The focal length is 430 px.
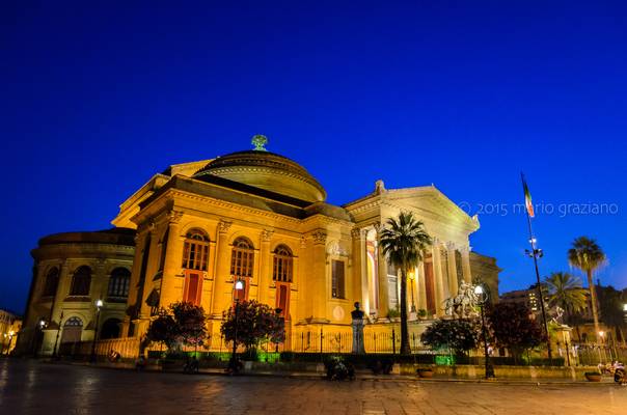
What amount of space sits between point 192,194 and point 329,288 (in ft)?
44.9

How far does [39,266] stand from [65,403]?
39.2m

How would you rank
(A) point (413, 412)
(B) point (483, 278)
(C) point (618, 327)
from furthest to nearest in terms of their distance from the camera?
1. (C) point (618, 327)
2. (B) point (483, 278)
3. (A) point (413, 412)

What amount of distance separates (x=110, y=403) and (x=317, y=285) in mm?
27168

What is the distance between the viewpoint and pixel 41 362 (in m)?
30.8

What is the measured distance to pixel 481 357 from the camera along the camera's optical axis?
2698 centimetres

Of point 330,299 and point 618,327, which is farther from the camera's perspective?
point 618,327

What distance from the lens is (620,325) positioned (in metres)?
71.7

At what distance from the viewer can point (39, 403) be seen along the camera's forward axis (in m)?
9.12

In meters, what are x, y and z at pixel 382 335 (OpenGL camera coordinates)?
(5.39, -10.01, -33.75)

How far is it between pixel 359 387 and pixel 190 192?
21.5m

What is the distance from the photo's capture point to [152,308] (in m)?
29.9

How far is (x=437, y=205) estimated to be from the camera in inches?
1665

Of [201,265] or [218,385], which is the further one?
[201,265]

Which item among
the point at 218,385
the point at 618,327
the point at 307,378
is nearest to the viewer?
the point at 218,385

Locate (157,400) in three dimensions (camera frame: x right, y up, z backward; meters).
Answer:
(-3.65, -4.53, -10.11)

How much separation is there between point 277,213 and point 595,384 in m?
25.1

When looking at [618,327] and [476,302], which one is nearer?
[476,302]

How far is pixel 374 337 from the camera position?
32062 mm

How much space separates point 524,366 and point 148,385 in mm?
19265

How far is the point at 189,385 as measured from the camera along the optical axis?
14453 millimetres

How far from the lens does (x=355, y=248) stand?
38969 mm

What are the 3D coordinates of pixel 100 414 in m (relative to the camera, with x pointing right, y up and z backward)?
(-3.83, -3.72, -7.76)
